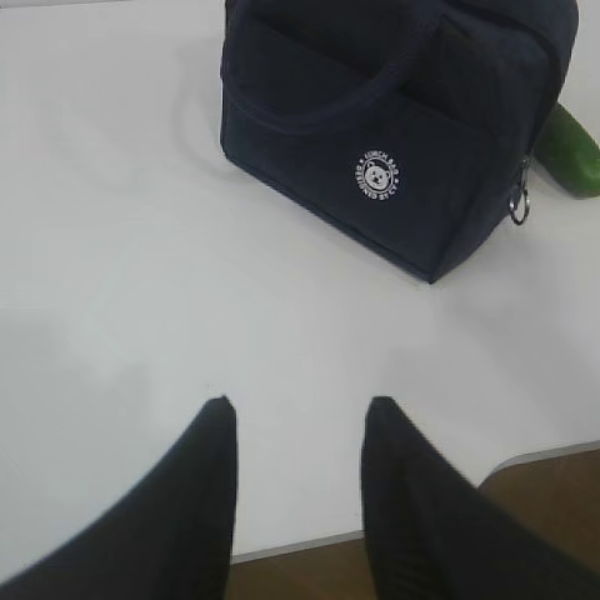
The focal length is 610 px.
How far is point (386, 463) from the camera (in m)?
0.093
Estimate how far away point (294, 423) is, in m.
0.378
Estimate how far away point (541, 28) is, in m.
0.348
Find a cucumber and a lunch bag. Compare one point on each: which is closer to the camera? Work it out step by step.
Cucumber: at (566, 149), depth ≈ 50.2 cm
Lunch bag: at (391, 115), depth ≈ 37.4 cm
Comparison: 37.4 < 50.2
Closer: lunch bag
